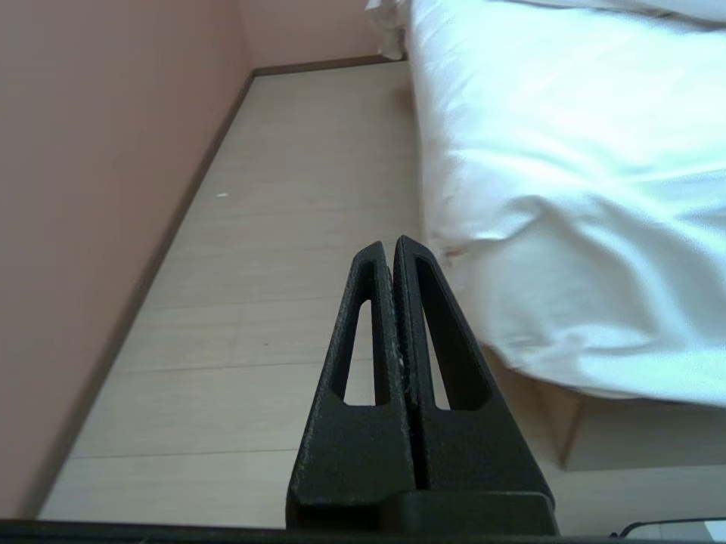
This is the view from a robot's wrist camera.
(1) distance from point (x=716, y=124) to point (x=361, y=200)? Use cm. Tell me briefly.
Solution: Point (x=716, y=124) and point (x=361, y=200) are 105.8 cm apart.
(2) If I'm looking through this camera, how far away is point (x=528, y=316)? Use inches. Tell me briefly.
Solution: In camera coordinates, point (x=528, y=316) has a depth of 21.0 in.
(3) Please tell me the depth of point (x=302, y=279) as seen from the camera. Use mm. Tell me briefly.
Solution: Point (x=302, y=279) sits 1204 mm from the camera.
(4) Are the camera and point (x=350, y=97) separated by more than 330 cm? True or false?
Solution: False.
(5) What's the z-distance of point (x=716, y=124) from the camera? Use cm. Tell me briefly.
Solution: Along the camera's viewing axis, point (x=716, y=124) is 45.4 cm out.
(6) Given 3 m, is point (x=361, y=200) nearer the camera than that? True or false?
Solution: True.
